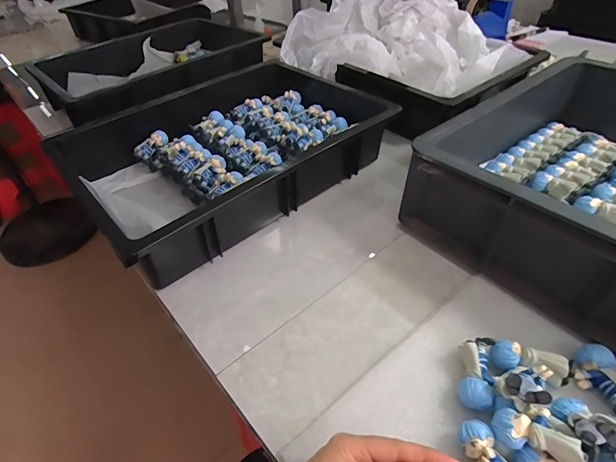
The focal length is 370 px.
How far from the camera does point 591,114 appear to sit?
2.051 feet

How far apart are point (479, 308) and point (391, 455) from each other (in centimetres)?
20.9

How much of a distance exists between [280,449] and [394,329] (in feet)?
0.535

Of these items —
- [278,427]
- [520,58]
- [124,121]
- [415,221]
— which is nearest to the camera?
[278,427]

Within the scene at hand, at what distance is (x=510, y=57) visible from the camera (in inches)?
26.14

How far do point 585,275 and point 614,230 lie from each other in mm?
59

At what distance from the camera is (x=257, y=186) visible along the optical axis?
43.4 cm

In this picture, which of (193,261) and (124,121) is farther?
(124,121)

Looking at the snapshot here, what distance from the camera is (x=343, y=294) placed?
1.418 ft

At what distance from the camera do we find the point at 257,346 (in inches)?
15.10

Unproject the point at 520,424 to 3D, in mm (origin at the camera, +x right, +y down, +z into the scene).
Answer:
(158, 145, 294)

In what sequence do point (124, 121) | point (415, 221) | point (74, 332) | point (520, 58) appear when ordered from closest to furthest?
1. point (415, 221)
2. point (124, 121)
3. point (520, 58)
4. point (74, 332)

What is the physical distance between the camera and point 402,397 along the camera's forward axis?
0.343 m

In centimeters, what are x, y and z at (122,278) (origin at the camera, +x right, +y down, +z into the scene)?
(-78.5, 19.9, 149.8)

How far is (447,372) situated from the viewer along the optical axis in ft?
1.196

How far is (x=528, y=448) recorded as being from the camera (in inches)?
11.67

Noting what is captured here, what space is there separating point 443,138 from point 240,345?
0.331m

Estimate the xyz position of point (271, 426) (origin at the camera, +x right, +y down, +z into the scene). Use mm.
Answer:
(-33, 174, 327)

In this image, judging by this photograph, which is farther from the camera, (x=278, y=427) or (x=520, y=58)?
(x=520, y=58)

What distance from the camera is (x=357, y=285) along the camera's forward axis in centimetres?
44.4

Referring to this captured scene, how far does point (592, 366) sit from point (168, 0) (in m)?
1.541

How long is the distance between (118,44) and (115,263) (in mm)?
953
